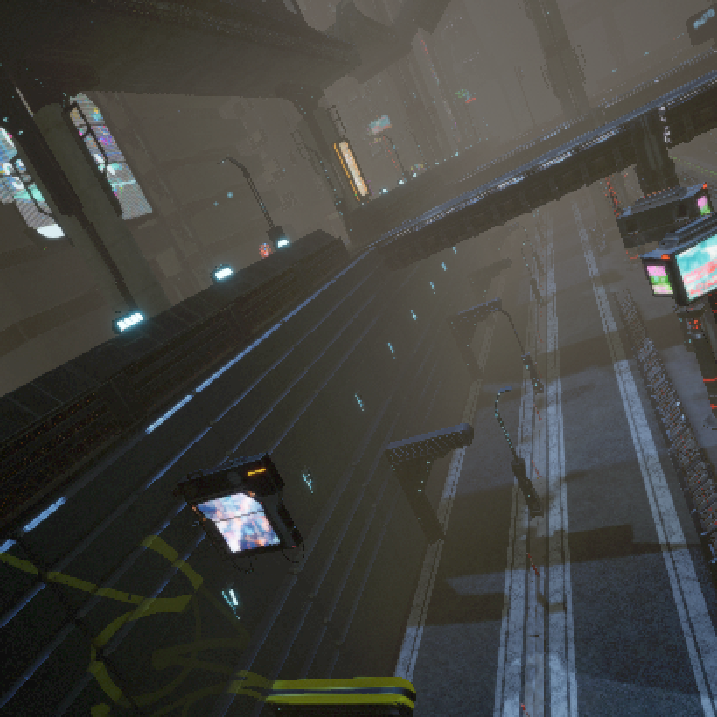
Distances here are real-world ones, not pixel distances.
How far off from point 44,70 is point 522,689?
24.6m

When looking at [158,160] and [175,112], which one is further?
[175,112]

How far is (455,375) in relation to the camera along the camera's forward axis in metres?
38.1

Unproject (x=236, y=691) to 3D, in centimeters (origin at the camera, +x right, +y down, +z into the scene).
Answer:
(-279, 766, 1194)

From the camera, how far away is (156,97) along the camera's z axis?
120ft

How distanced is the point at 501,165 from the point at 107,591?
54275 millimetres

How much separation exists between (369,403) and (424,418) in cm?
573

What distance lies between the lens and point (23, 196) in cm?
2402

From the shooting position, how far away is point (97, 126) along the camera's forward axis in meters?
30.0

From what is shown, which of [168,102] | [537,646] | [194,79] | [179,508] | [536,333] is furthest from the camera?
[536,333]

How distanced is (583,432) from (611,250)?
33.8 meters

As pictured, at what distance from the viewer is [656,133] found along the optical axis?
88.1 feet

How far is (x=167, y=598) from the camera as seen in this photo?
11096 mm

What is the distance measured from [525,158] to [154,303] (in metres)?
46.0

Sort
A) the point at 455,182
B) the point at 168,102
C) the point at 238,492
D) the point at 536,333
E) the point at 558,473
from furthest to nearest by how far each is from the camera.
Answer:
the point at 455,182, the point at 536,333, the point at 168,102, the point at 558,473, the point at 238,492

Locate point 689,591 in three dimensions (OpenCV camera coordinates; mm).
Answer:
(9627, 6951, 17301)

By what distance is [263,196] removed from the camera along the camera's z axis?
149 ft

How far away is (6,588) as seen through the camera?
27.2 ft

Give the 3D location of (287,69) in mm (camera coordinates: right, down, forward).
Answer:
(-4512, -17283, 35246)

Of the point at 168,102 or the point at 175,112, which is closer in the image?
the point at 168,102

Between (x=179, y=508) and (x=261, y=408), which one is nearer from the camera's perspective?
(x=179, y=508)

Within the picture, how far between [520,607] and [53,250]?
84.6 feet

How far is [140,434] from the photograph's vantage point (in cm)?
1212
